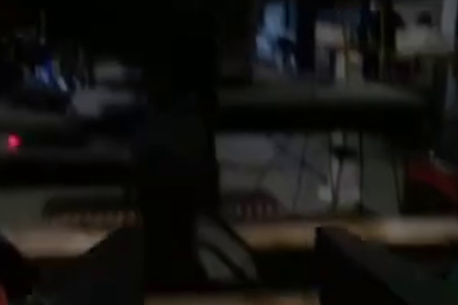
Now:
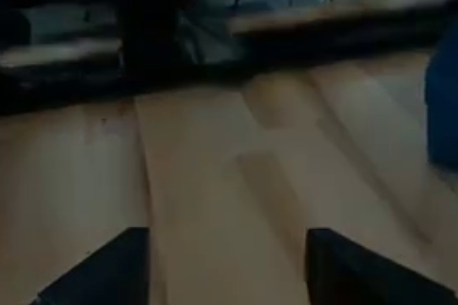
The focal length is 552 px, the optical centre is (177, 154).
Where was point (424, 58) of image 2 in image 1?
hidden
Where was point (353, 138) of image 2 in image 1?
out of view
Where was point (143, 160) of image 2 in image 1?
out of view
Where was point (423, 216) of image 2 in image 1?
out of view
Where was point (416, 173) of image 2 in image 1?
out of view
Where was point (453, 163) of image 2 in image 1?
out of view
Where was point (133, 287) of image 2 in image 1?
on the gripper
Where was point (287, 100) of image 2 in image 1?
out of view
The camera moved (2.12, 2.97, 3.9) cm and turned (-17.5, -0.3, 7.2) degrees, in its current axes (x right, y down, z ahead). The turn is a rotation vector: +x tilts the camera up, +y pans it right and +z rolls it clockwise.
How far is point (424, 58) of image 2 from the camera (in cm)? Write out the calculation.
Same point in image 1: hidden, so can't triangulate
Depth by eye ≈ 50.8 cm
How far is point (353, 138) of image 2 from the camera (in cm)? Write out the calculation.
Same point in image 1: out of view, so can't triangulate
Depth by eye ≈ 40.2 cm
